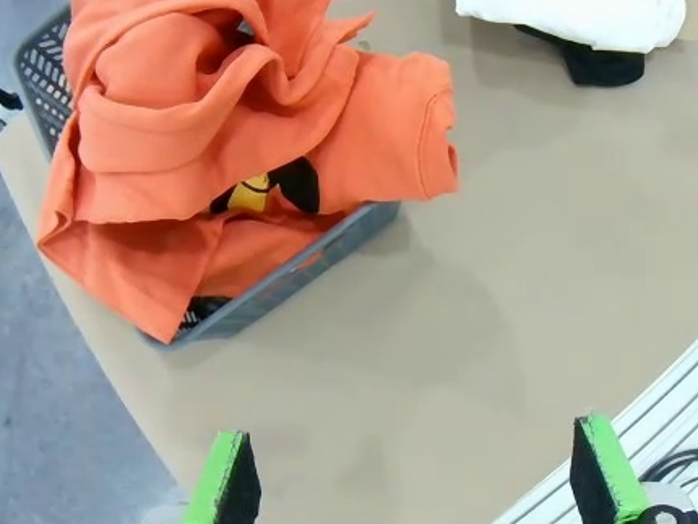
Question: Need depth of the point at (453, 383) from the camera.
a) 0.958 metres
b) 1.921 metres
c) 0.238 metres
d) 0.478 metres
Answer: d)

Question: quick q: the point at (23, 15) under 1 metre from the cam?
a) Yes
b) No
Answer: b)

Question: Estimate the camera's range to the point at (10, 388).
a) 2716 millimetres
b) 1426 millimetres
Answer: b)

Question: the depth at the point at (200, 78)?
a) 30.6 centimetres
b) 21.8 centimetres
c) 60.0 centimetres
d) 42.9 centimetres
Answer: a)

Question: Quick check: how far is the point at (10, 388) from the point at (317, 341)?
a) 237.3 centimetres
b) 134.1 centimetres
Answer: b)

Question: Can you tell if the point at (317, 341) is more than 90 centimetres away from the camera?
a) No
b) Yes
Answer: a)

